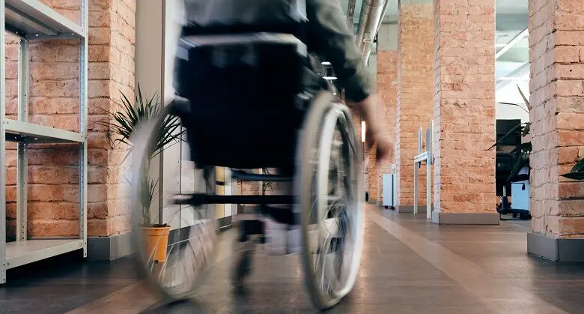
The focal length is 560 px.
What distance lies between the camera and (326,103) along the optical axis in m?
1.69

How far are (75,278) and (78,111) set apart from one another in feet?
3.44

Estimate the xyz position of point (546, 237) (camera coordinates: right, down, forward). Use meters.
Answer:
(1.47, 0.47, 3.24)

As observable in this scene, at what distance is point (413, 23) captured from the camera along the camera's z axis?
929 cm

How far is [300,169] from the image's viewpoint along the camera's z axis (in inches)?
59.2

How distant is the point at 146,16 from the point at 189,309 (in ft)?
7.77

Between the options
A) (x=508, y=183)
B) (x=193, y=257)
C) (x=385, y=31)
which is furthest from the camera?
(x=385, y=31)

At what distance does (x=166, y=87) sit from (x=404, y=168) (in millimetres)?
6470

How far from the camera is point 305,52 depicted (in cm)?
169

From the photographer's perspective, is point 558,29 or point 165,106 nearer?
point 165,106

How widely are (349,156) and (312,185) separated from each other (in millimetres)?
436

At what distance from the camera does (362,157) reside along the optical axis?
6.61 feet

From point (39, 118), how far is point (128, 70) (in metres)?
0.63

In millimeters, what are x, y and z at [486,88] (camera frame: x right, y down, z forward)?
(2182, -773, 6277)

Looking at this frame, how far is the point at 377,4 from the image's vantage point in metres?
8.75

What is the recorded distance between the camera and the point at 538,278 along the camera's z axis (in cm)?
255

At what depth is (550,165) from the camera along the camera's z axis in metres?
3.21

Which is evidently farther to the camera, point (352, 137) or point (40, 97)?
point (40, 97)

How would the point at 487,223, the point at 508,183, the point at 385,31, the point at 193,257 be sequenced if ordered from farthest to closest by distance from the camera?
the point at 385,31 → the point at 508,183 → the point at 487,223 → the point at 193,257

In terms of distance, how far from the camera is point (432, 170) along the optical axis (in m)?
9.15

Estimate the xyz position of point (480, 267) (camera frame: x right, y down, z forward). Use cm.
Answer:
(97, 57, 287)

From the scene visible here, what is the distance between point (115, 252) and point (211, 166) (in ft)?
4.85
